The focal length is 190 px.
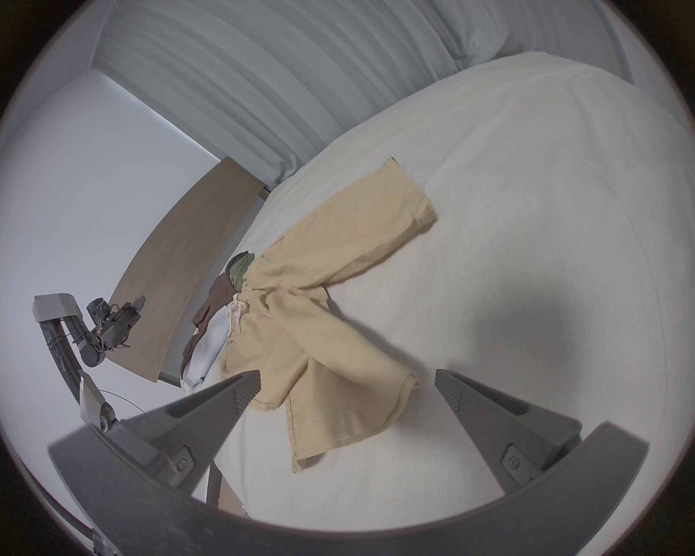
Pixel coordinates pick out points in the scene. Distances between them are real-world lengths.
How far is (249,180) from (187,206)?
509 millimetres

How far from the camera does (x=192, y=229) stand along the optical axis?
906mm

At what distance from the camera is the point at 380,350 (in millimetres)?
141

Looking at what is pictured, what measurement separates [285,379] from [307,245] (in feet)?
0.760

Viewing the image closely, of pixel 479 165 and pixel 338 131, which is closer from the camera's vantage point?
pixel 479 165

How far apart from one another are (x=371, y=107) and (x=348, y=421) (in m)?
1.269

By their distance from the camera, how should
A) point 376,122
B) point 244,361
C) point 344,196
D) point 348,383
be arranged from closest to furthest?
point 348,383 → point 244,361 → point 344,196 → point 376,122

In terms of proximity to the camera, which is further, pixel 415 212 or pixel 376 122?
pixel 376 122

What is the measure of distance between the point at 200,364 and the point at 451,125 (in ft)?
2.765

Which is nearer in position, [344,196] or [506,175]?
[506,175]

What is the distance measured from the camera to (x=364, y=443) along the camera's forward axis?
121 millimetres

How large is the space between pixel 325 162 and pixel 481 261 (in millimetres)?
816

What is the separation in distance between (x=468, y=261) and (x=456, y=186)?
10.8cm

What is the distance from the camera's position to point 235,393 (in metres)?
0.068

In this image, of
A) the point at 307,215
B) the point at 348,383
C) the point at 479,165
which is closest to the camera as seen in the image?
the point at 348,383

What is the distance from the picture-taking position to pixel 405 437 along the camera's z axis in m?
0.107

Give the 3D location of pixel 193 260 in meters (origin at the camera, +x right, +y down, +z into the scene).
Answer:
(-0.876, -0.105, 0.888)

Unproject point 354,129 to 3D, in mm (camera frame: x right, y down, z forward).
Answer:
(42, -840, 882)

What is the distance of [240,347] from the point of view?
0.324 m

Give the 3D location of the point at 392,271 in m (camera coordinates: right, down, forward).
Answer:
(0.048, -0.008, 0.192)

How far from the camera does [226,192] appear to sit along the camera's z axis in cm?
110.0

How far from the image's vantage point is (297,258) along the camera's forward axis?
10.71 inches

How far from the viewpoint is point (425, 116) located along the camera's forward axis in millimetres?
385
